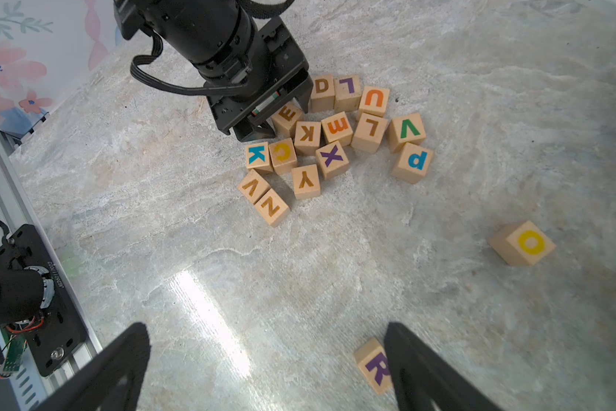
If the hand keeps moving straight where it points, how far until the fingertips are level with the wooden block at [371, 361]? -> Something like 8.3 cm.
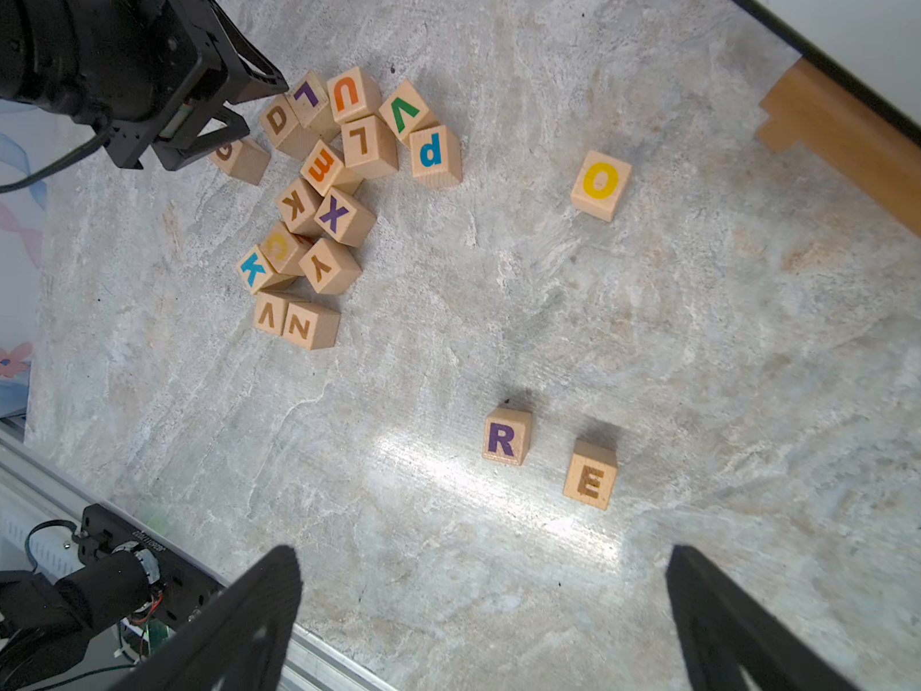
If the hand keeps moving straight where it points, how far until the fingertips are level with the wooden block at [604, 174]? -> Something like 20.1 cm.
